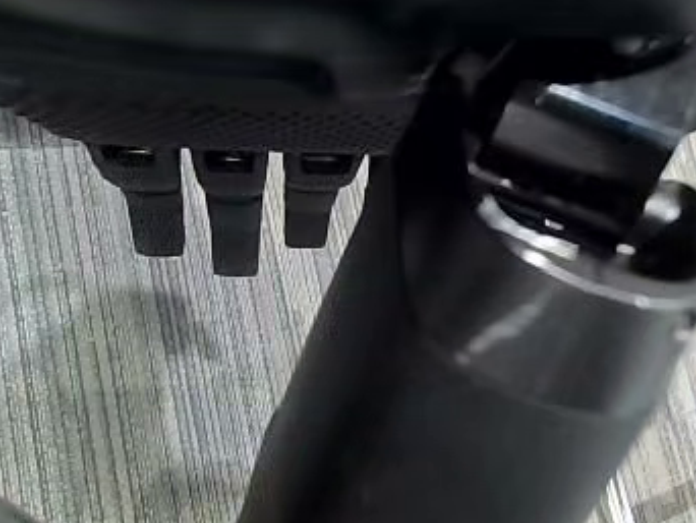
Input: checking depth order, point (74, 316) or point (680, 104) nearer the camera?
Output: point (680, 104)
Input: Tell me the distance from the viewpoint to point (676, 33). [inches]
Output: around 2.4 inches
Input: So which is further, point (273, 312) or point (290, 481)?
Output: point (273, 312)
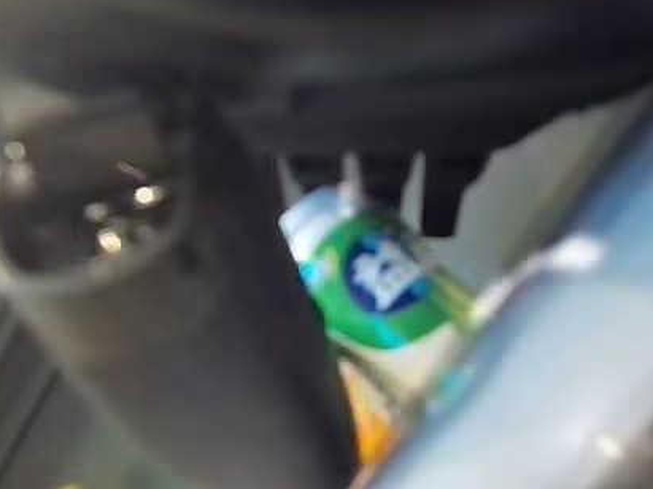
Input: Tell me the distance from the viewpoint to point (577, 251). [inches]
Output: around 2.8 inches
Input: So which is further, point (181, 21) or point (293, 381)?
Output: point (293, 381)
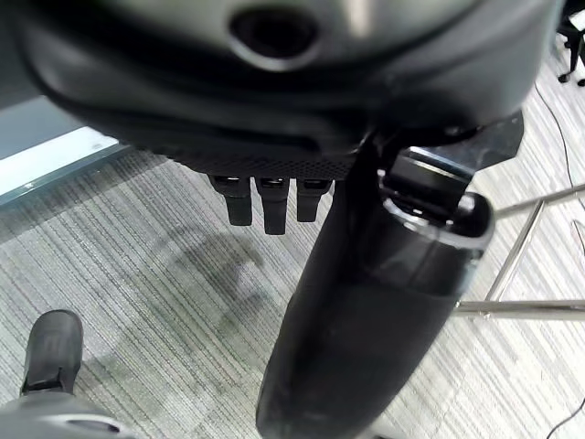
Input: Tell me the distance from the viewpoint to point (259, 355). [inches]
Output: around 21.7 inches
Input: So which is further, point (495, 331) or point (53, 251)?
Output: point (495, 331)
